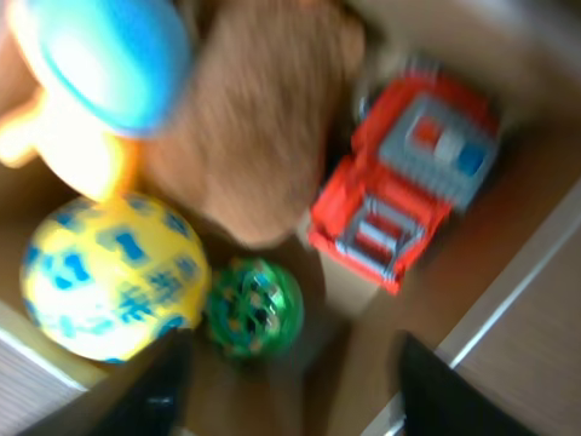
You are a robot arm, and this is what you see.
Query: Using depth, how far is point 85,181 from point 75,409? Answer in millimeters.
Result: 113 mm
Query: Using depth, how far is point 240,279 from point 202,179? Answer in millimeters.
Result: 67 mm
Query: Using depth, how far is point 375,268 from point 396,277? Answer in millimeters.
Result: 10 mm
Query: the depth at point 276,212? Answer in millimeters.
Result: 160 mm
Query: Let me know whether point 75,409 is farther from the camera than 100 mm. Write 1 for yes and 0 for no.
Result: 0
Query: Range to point 240,279? Answer in millimeters.
Result: 197 mm
Query: Distance of point 202,179 from the lens? Answer in millimeters.
Result: 148 mm
